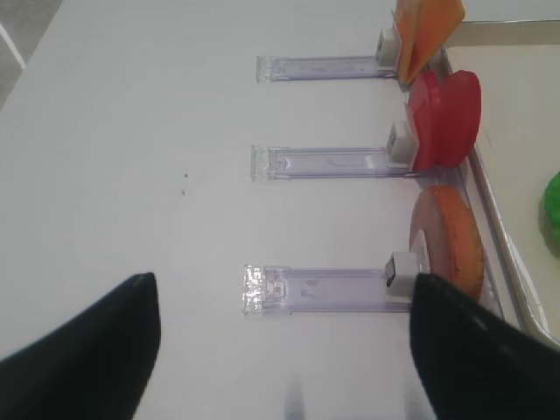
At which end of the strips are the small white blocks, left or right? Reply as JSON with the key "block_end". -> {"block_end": "right"}
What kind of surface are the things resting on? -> They are on a smooth, plain white surface.
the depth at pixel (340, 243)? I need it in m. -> Somewhere near 0.356m.
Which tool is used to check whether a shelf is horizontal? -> A spirit level
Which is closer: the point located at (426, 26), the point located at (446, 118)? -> It's the point located at (446, 118).
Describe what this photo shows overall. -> Three clear strips lie side by side, each with a small white block and a coloured piece at its right end: one orange, one red and one brownish orange. A pale tray with a dark edge sits on the right, with part of a green rounded object in view. Two blurry dark shapes, probably the gripper's fingers, show at the bottom.
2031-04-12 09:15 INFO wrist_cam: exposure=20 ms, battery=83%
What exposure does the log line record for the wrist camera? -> The log line records an exposure of 20 ms.
